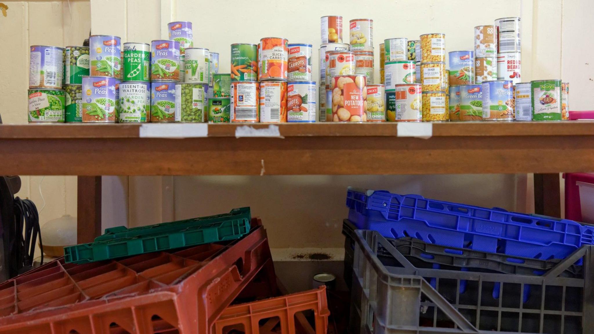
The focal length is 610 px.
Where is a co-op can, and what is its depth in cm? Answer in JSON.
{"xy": [100, 99], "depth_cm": 155.9}
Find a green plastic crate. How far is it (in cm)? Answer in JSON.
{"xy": [160, 237], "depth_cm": 155.0}
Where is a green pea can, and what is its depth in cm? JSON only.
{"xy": [190, 102], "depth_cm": 163.3}
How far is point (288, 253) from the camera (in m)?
2.11
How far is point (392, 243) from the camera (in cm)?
162.4
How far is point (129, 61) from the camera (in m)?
1.65
